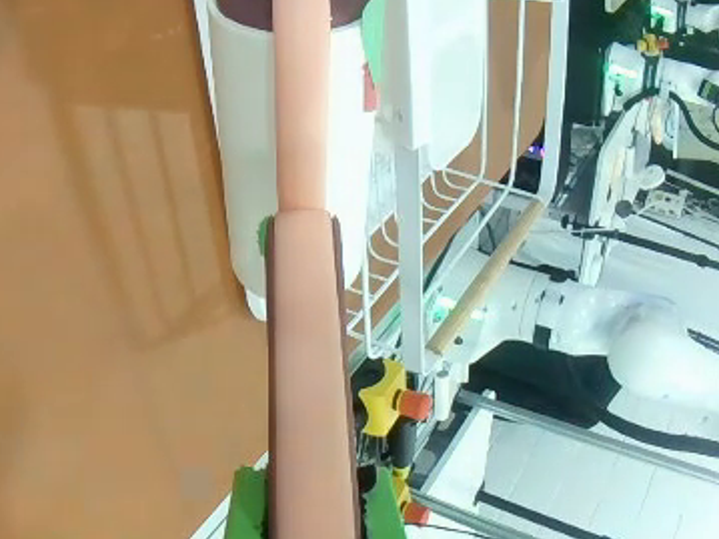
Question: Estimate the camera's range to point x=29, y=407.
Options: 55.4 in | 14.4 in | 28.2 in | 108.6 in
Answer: 14.4 in

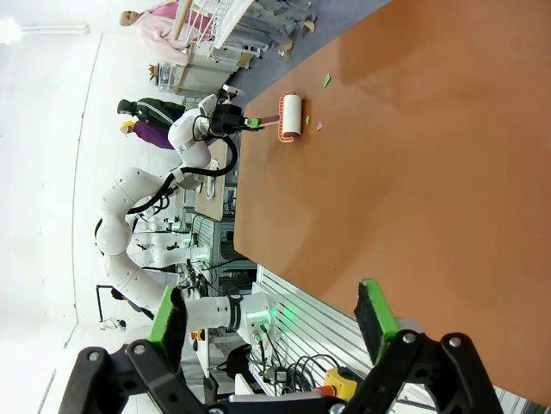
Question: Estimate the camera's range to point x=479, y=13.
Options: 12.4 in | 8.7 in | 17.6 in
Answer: 12.4 in

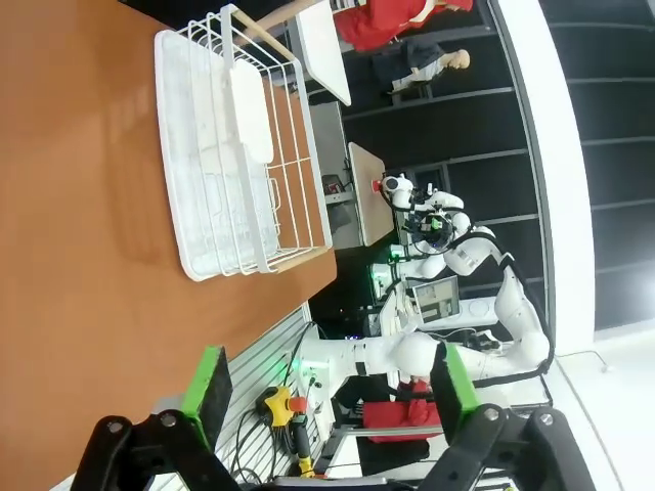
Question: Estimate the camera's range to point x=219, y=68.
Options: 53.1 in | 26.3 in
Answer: 26.3 in

